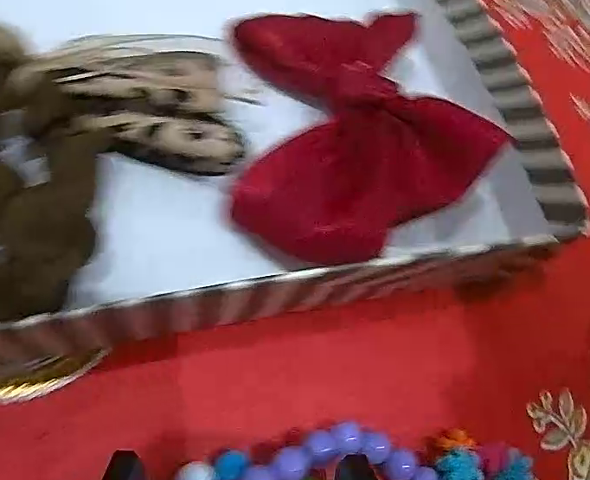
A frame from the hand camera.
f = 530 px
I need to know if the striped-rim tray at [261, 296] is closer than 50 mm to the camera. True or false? False
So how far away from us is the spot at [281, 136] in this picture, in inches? 6.9 in
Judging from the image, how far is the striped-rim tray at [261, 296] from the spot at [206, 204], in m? 0.049 m
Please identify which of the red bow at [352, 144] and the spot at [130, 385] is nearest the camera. The spot at [130, 385]
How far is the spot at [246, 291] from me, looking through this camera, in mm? 115 mm
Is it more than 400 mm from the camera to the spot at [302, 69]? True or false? False
